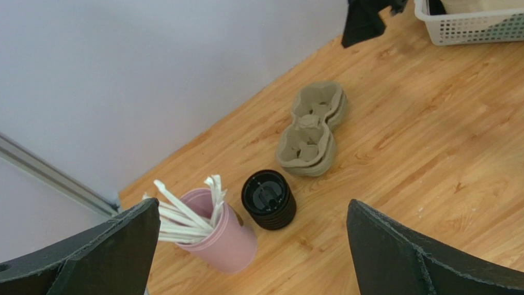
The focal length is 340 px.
In gripper-forward terms, how far away is the pink cup near column 227, row 249 from the tips, in cm?
Answer: around 18.0cm
Which way is the pink cup near column 227, row 249 from the fingertips, left or right, and how far, in cm?
Answer: 4.6cm left
